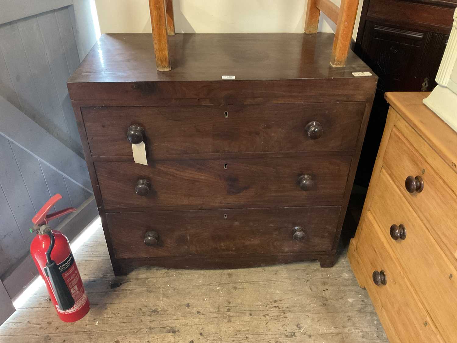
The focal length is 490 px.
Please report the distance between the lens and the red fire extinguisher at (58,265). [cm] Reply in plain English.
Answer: The estimated depth of the red fire extinguisher at (58,265) from the camera is 172.4 centimeters.
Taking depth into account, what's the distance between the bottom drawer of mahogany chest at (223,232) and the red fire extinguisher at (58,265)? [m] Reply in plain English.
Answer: The segment joining the bottom drawer of mahogany chest at (223,232) and the red fire extinguisher at (58,265) has a length of 0.615 meters.
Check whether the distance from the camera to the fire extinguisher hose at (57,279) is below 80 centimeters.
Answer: no
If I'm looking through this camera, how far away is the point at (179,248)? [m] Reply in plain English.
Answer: The distance between the lens and the point at (179,248) is 1.949 meters.
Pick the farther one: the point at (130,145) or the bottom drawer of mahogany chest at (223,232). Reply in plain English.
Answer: Looking at the point at (130,145) and the bottom drawer of mahogany chest at (223,232), the one further back is the bottom drawer of mahogany chest at (223,232).
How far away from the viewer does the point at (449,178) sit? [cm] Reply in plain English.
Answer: In camera coordinates, the point at (449,178) has a depth of 138.5 centimeters.
